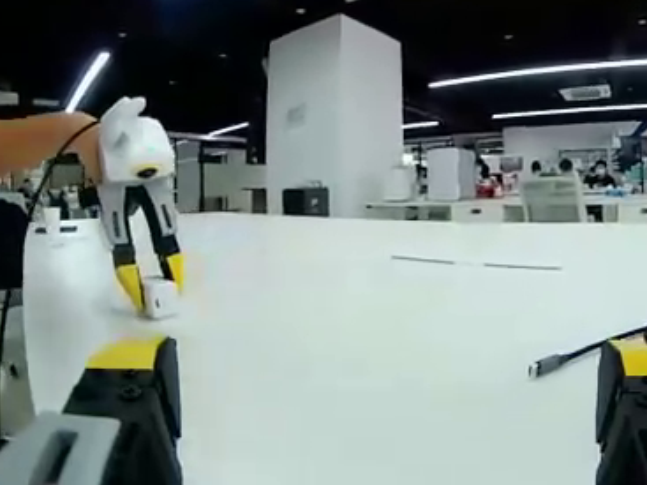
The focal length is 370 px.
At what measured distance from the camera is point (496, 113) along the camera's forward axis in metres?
4.857

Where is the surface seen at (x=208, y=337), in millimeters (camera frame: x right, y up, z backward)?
(-105, -88, -321)

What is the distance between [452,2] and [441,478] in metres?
3.936

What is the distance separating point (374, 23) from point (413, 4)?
572 millimetres

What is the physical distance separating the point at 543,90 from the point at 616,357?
5.835m

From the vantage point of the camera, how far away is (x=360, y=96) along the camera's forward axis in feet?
11.292

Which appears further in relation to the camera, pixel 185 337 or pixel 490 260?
pixel 490 260

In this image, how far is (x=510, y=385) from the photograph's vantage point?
8.10 inches

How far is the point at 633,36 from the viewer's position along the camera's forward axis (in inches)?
106.87

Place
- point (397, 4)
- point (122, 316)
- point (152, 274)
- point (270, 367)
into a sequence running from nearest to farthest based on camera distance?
point (270, 367)
point (122, 316)
point (152, 274)
point (397, 4)

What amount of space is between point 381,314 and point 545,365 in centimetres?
18.8

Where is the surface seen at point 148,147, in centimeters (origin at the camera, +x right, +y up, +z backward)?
(-17.3, 8.4, -32.6)

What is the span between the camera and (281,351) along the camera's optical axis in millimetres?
296

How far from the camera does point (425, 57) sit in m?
4.321

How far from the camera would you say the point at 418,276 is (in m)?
0.528

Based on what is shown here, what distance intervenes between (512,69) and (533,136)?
4.138 feet

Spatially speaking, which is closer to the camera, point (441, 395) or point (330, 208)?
point (441, 395)

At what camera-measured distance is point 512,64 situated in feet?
13.766

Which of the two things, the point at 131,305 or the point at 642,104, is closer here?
the point at 131,305

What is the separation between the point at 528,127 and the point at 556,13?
2390 mm

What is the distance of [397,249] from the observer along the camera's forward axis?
0.755 meters

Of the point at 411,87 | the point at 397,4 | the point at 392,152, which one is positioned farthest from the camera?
the point at 411,87

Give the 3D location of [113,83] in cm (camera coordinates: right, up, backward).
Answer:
(-330.5, 220.4, -464.4)
